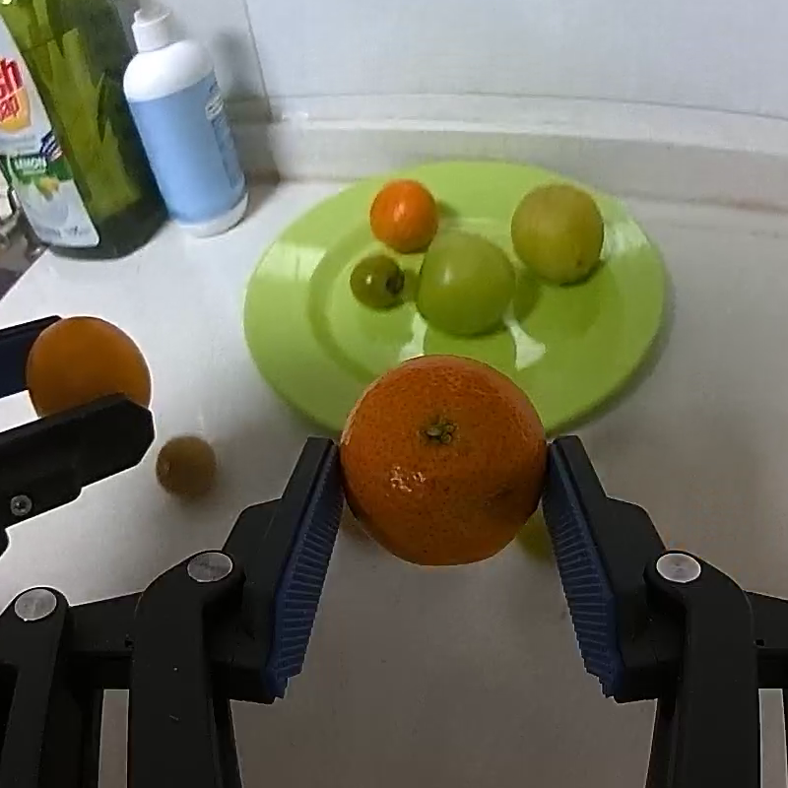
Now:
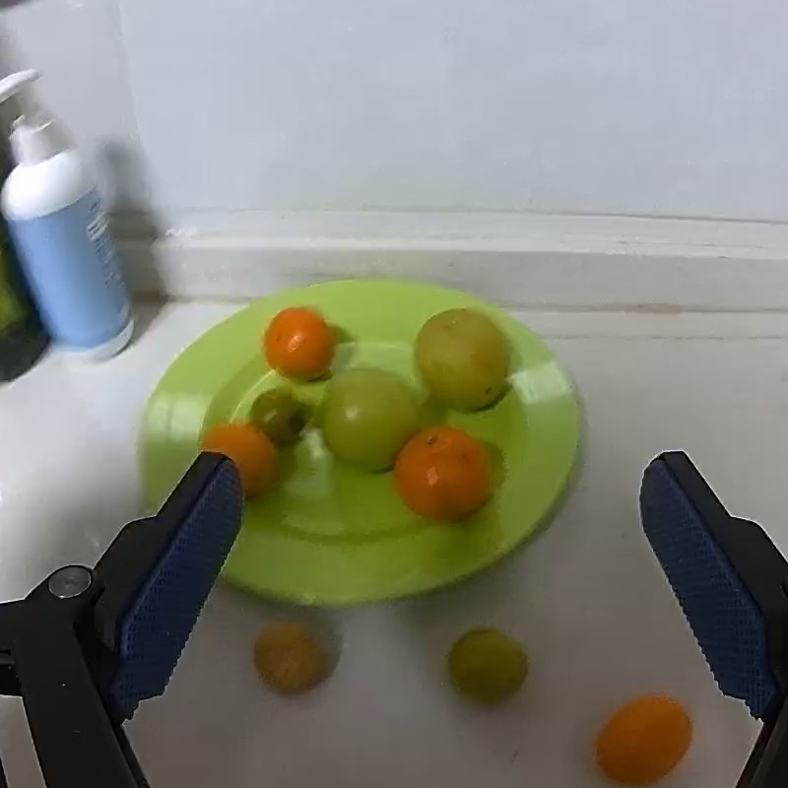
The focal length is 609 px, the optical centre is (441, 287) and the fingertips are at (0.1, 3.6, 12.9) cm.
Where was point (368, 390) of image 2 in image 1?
[465, 257]
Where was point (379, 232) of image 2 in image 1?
[486, 117]
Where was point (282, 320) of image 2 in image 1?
[388, 193]
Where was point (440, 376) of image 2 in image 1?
[535, 250]
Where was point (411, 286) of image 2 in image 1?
[515, 167]
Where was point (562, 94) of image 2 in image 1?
out of view
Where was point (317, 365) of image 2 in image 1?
[419, 235]
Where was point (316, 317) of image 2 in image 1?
[421, 190]
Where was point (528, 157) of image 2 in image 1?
[631, 48]
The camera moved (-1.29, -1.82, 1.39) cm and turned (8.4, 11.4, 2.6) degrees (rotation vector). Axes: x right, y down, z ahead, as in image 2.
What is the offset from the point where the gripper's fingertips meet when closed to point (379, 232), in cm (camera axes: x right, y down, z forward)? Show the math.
Same point in image 1: (486, 117)
Lens distortion: too large to triangulate
Depth ≈ 38.6 cm
Right of the camera = (x - centre x) · depth / focal length = (379 - 441) · 38.6 / 609 = -3.9 cm
Down from the camera = (y - centre y) · depth / focal length = (232 - 287) · 38.6 / 609 = -3.5 cm
Offset = (right, down, depth) - fingertips = (-3.9, -3.5, 38.6) - (0.1, 3.6, 12.9) = (-4.0, -7.1, 25.7) cm
Between the fingers? no
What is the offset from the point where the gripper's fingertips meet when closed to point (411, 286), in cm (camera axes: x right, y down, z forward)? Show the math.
Same point in image 1: (515, 167)
Lens distortion: small
With the camera's turn undone = (515, 167) rotated by (-8.4, -11.4, -2.6) degrees = (390, 258)
Disparity in y = 258 - 286 = -28 px
Pixels from centre = 258 - 287 = -29 px
Depth = (focal length · move down - pixels from centre · move ahead) / disparity = (609 · (-1.82) - (-29) · 1.39) / (-28) = (-1108.38 - (-40.31)) / (-28) = -1068.07 / (-28) = 38.1 cm
Right of the camera = (x - centre x) · depth / focal length = (411 - 441) · 38.1 / 609 = -1.9 cm
Down from the camera = (y - centre y) · depth / focal length = (286 - 287) · 38.1 / 609 = -0.1 cm
Offset = (right, down, depth) - fingertips = (-1.9, -0.1, 38.1) - (0.1, 3.6, 12.9) = (-2.0, -3.7, 25.2) cm
Between the fingers? no
